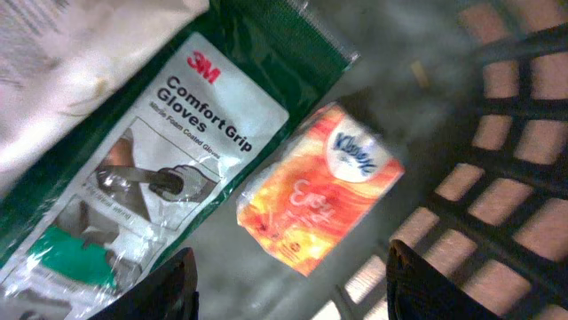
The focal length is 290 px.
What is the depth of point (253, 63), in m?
0.140
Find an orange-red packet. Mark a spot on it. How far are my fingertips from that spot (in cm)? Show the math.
Where the fingertips would meet: pixel (281, 262), depth ≈ 9.5 cm
Orange-red packet: pixel (335, 172), depth ≈ 13.5 cm
Ahead = object depth - fingertip depth = 13.5 - 9.5 = 4.0 cm
Right of the fingertips ≈ 2.5 cm
Down from the fingertips ≈ -2.8 cm
Distance = √(ahead² + right² + down²) = √(4.0² + 2.5² + (-2.8)²) = 5.5 cm
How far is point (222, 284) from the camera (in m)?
0.174
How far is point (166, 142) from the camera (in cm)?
13.6
